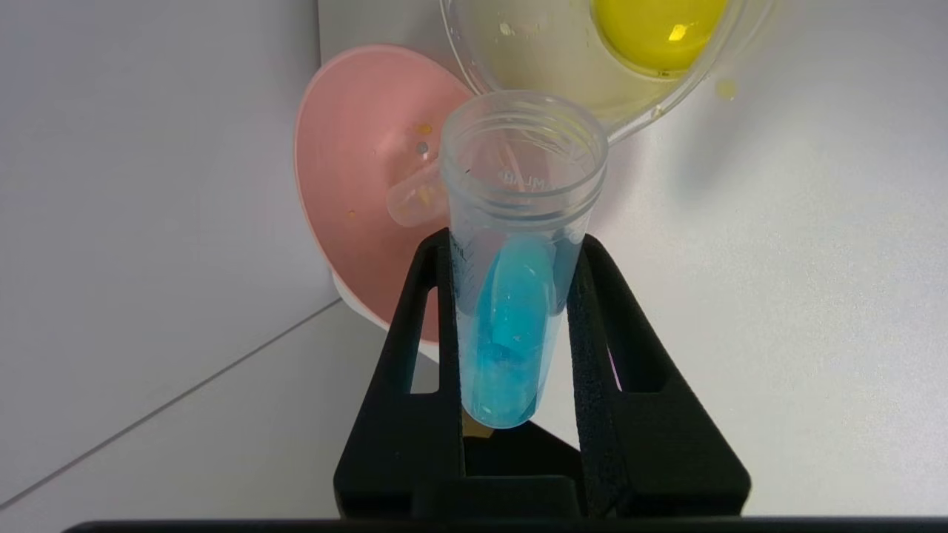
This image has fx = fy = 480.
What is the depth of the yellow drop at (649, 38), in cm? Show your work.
Actual span ≈ 4.4 cm
Endpoints: (603, 38), (709, 38)
Span in pixels = 709 - 603 = 106 px
Depth = focal length * actual span / span in pixels = 480 * 4.4 / 106 = 19.9 cm
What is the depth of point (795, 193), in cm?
20.2
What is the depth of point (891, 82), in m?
0.171
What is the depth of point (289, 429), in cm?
45.8
